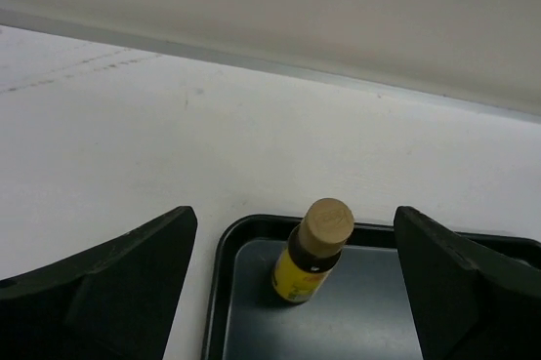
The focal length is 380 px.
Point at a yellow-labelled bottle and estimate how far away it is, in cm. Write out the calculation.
Location: (311, 255)
Opposite edges: (290, 235), (334, 264)
Size in the image = √((334 - 290)² + (264 - 235)²) = 53 px
Real size ≈ 3.5 cm
Depth = focal length × real size / size in the image = 380 × 3.5 / 53 = 25.1 cm
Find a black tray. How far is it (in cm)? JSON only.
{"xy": [344, 345], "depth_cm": 33.0}
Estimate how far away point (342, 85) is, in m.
0.470
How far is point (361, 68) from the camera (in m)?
0.480
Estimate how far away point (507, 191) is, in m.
0.439
